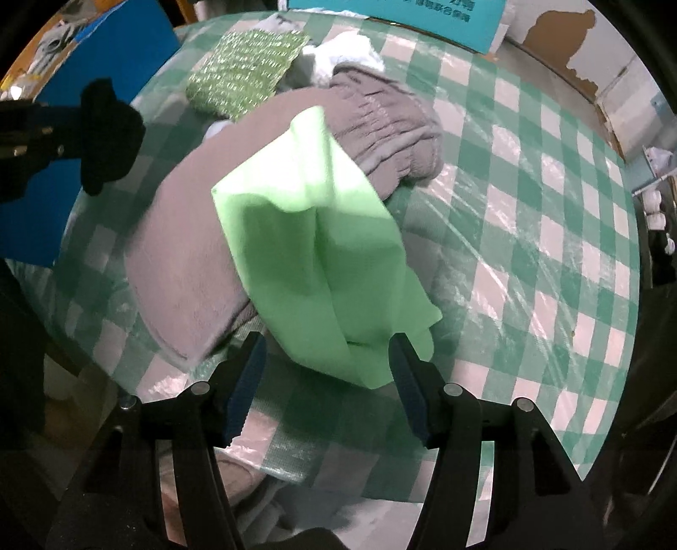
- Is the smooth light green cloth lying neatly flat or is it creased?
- It is creased, with raised folds rather than lying neatly flat.
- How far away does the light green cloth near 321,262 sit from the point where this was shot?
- roughly 4.8 in
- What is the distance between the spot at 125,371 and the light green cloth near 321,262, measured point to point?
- roughly 6.1 in
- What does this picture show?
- A robot's black gripper fingers are over a table with a green-and-white checked cover, where a light green cloth lies on top of greyish-brown fabric near a sparkly green cloth and blue boxes.
